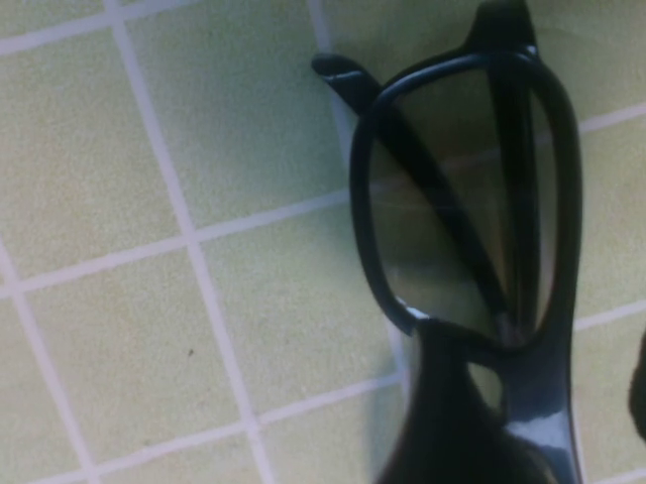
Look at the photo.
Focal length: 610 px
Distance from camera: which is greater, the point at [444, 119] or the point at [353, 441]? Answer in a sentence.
Between the point at [444, 119] and the point at [353, 441], the greater distance from the camera belongs to the point at [353, 441].
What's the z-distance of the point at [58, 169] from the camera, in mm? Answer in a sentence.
In this image, the depth of the point at [58, 169] is roughly 145mm.
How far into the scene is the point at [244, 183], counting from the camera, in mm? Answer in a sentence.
From the viewpoint of this photo, the point at [244, 183] is 151mm away.
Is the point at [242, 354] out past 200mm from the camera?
No
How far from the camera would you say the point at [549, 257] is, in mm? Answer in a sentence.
The z-distance from the camera to the point at [549, 257] is 146mm.
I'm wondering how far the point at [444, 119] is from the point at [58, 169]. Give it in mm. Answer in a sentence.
As the crow flies, the point at [58, 169] to the point at [444, 119] is 91mm.
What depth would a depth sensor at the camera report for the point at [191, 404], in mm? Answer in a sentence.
The point at [191, 404] has a depth from the camera of 164mm.
